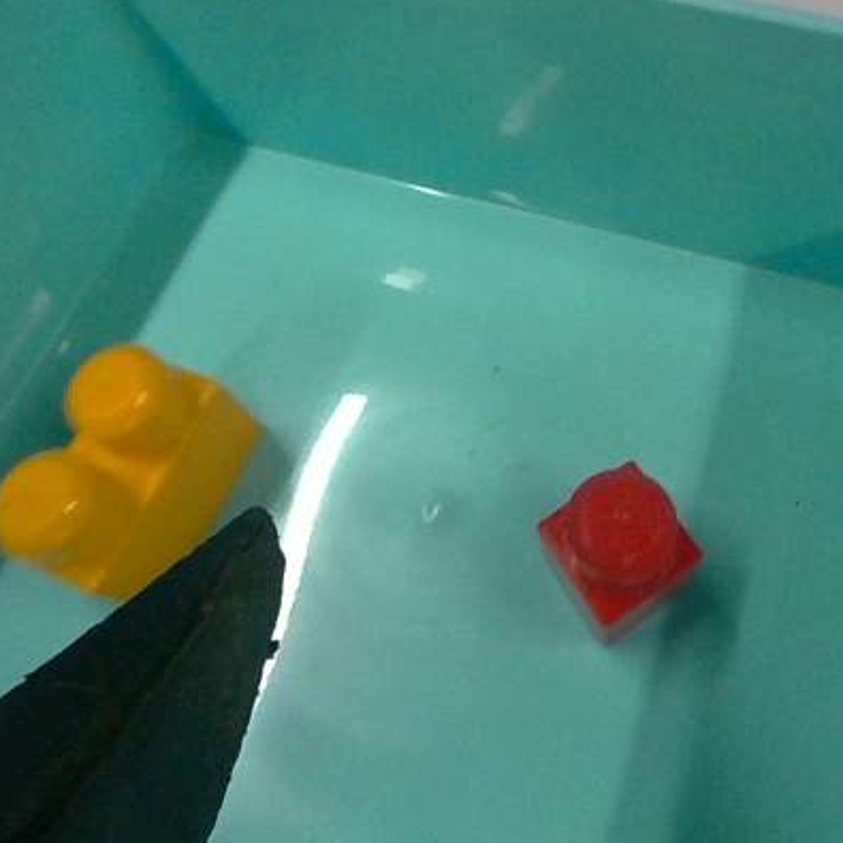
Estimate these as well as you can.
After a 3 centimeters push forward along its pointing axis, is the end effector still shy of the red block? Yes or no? yes
